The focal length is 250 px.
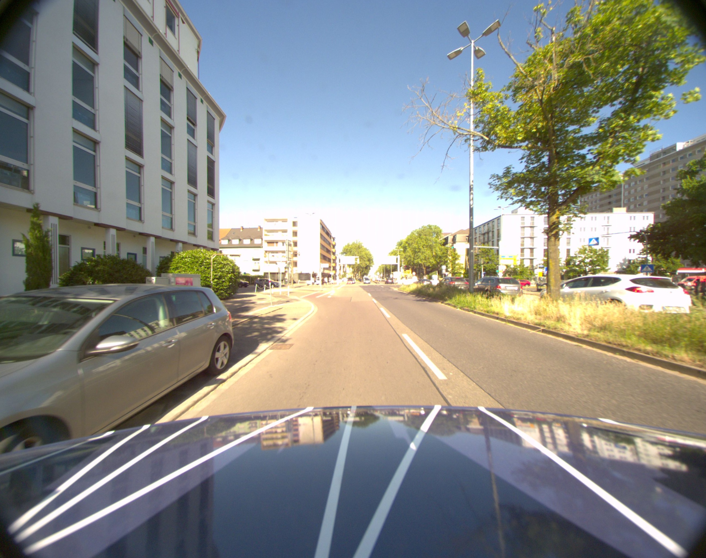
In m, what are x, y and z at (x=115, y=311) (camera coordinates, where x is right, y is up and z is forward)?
(-2.54, -0.32, 2.64)

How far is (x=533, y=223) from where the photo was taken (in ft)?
217

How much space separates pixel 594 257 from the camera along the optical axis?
2243 inches

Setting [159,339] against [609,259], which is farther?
[609,259]

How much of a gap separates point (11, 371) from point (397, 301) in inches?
630

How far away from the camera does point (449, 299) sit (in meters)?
14.4

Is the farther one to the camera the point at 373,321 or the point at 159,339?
the point at 373,321

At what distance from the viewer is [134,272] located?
9299 mm

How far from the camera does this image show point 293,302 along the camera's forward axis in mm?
17316

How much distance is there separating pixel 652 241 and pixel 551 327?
3811cm

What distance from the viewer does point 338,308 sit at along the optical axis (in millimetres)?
14132

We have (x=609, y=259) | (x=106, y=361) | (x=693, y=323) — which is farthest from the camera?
(x=609, y=259)

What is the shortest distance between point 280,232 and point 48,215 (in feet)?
195

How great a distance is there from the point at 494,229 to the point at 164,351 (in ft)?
261

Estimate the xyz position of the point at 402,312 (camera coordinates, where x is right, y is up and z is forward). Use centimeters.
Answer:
(227, -144, 1179)

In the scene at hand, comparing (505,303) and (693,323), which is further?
(505,303)

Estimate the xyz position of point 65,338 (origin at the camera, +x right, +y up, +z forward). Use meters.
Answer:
(-3.65, -0.72, 3.13)

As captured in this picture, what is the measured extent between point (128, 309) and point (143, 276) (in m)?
8.91

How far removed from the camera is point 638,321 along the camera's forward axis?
5.51 m

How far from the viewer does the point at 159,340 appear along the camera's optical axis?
2887 mm

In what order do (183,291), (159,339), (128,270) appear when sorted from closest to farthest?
(159,339) < (128,270) < (183,291)

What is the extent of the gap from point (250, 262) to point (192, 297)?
226ft

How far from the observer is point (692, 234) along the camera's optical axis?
2676 centimetres
